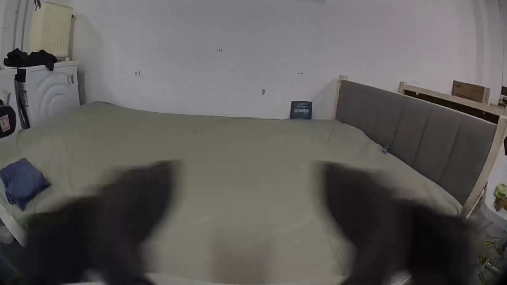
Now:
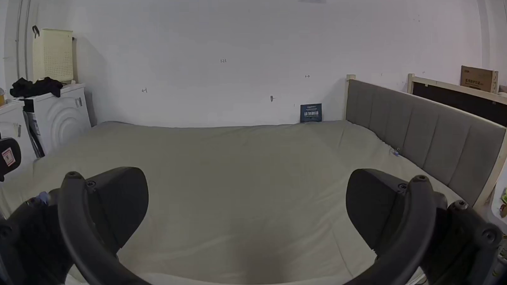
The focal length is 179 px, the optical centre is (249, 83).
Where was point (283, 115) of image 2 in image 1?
[273, 110]
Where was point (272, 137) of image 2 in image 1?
[261, 129]
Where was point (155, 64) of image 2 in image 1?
[151, 48]
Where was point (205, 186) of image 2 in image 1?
[189, 167]
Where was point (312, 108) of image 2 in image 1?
[302, 105]
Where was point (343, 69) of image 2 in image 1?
[336, 70]
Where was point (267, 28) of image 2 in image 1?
[265, 23]
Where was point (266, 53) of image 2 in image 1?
[261, 47]
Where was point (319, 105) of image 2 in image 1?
[310, 103]
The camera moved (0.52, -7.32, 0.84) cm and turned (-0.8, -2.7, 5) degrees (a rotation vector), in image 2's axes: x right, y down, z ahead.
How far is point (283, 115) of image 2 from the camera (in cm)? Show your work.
In image 1: (273, 110)
Lens distortion: small
Without the rotation = (273, 110) rotated by (0.8, 2.7, -5) degrees = (284, 105)
Parallax in y = 105 - 115 = -10 px
Pixels from centre = 105 - 83 = 22 px
Depth = (focal length * move down - pixels from centre * move ahead) / parallax = (179 * (-7.32) - 22 * 0.84) / (-10) = (-1310.28 - 18.48) / (-10) = -1328.76 / (-10) = 132.9 cm
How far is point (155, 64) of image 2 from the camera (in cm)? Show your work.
In image 1: (151, 48)
Lens distortion: too large to triangulate
Depth: about 121.3 cm
